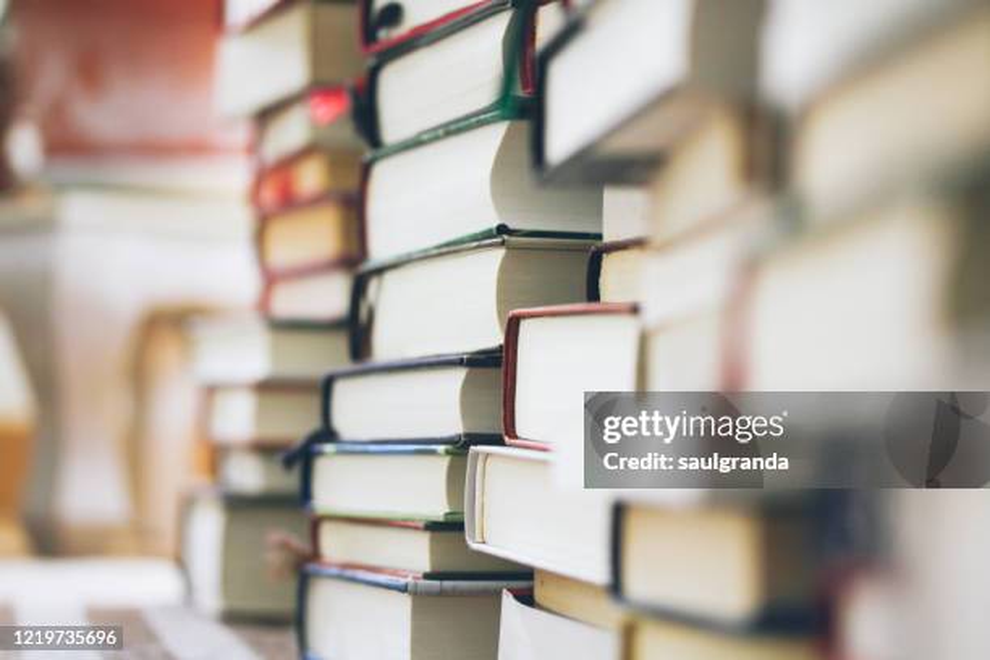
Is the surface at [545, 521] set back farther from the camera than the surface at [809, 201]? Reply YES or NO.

YES

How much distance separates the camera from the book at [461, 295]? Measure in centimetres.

106.4

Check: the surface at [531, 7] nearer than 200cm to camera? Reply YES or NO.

YES

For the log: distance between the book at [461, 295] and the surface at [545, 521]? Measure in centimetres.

16.5

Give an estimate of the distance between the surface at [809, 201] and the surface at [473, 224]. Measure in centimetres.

35.9

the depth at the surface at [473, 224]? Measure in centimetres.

105.9

